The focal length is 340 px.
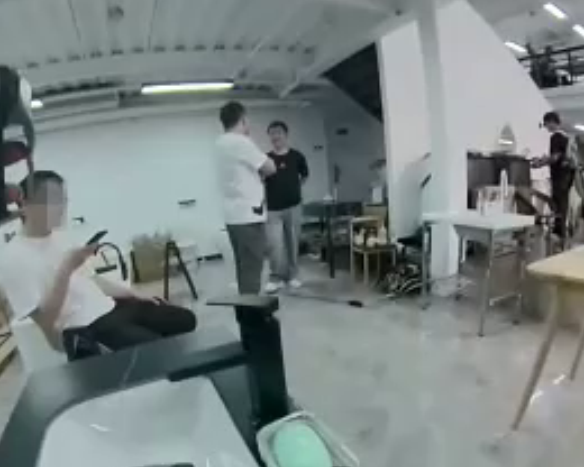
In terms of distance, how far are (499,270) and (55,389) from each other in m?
3.41

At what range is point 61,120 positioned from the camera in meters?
4.13

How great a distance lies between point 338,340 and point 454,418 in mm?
1028

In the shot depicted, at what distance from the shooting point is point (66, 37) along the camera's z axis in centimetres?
272.8

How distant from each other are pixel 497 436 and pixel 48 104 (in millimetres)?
5550

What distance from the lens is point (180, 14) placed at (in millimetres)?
2948

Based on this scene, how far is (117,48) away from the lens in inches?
129.40

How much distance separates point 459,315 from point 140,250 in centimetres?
364.4

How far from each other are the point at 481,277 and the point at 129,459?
3.02m

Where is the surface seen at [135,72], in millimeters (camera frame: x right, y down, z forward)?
(-1787, -1967, 3696)

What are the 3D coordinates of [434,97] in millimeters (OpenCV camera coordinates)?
(1192, -1167, 2754)

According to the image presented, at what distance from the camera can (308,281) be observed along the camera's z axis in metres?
3.74

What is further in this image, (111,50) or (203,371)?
(111,50)

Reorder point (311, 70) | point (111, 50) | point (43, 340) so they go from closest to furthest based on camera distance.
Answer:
point (43, 340) < point (111, 50) < point (311, 70)

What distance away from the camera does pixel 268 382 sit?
15.66 inches

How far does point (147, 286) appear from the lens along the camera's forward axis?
4012 mm

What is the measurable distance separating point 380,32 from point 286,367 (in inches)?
132.06

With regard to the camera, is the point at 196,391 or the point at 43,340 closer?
the point at 196,391

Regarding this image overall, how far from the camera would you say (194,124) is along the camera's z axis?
523.2cm

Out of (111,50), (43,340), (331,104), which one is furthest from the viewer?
(331,104)

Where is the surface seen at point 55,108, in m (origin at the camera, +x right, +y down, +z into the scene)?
(-3.095, -1.808, 3.909)

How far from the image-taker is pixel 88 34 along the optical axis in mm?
2830

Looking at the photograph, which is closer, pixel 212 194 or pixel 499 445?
pixel 499 445
